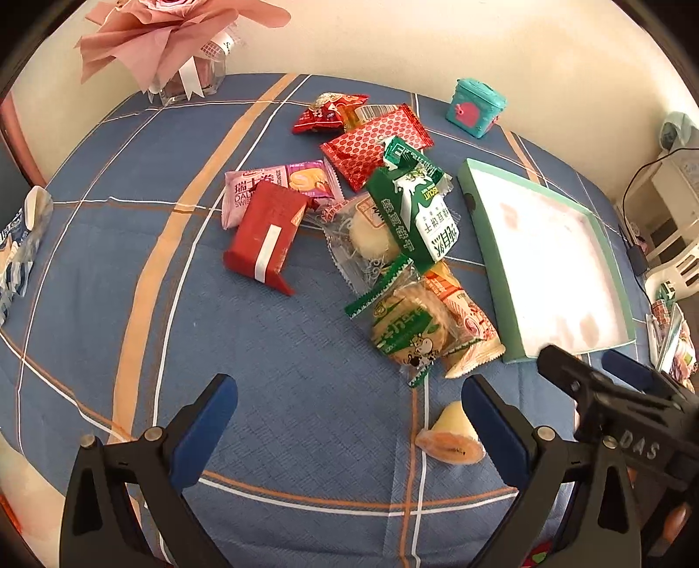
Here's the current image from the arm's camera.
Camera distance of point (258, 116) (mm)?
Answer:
284 millimeters or so.
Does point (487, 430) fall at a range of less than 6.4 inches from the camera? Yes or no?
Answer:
yes
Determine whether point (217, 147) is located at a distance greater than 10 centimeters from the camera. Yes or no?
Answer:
yes
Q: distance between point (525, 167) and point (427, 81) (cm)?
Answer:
About 25.8 centimeters apart.
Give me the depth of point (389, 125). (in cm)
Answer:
About 24.1 centimeters.
